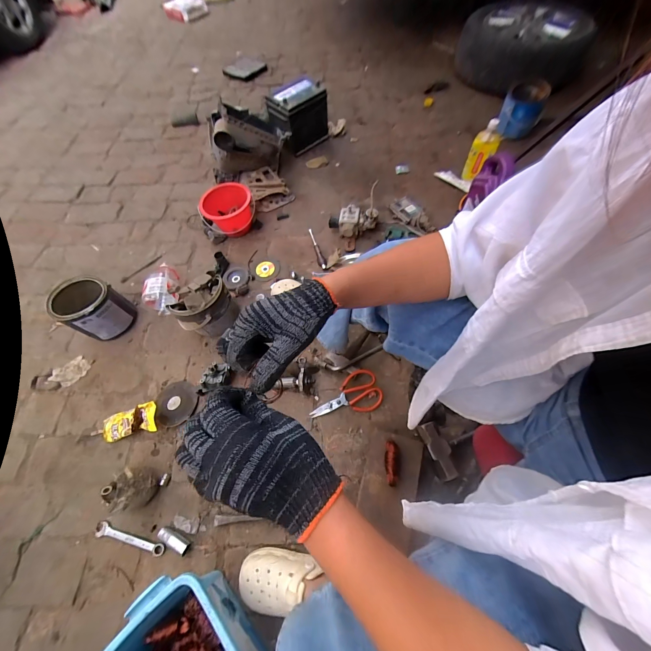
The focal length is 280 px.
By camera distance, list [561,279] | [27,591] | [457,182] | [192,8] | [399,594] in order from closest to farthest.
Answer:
[399,594] < [561,279] < [27,591] < [457,182] < [192,8]

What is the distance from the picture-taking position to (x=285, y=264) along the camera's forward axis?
3.279ft

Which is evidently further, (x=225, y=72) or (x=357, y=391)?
(x=225, y=72)

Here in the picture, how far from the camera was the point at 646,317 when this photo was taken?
197 millimetres

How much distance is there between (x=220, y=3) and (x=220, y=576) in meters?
2.427

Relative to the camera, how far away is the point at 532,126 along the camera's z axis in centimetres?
122.1

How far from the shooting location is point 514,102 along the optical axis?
1183mm

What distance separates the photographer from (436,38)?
168.6cm

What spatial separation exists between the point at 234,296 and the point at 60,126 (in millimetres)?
1359

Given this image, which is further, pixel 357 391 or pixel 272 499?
pixel 357 391

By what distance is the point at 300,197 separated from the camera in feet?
3.678

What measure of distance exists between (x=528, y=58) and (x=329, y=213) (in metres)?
1.267

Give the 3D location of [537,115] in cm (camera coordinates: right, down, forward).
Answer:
(90.5, -89.6, 121.0)

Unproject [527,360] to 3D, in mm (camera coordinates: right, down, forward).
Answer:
(250, 44, 349)

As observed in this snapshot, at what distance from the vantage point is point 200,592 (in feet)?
1.629

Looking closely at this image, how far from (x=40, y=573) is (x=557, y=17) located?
277.4 cm

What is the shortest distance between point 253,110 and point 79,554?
1.865 m

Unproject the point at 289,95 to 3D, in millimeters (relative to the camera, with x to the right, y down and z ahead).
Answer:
(-136, -864, 1061)

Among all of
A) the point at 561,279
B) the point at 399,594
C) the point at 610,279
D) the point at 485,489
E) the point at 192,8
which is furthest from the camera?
the point at 192,8

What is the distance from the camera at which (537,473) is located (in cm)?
39.8

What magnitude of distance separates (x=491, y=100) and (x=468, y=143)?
0.279 m

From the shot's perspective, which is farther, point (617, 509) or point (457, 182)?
point (457, 182)

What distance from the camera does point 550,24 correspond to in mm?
1357
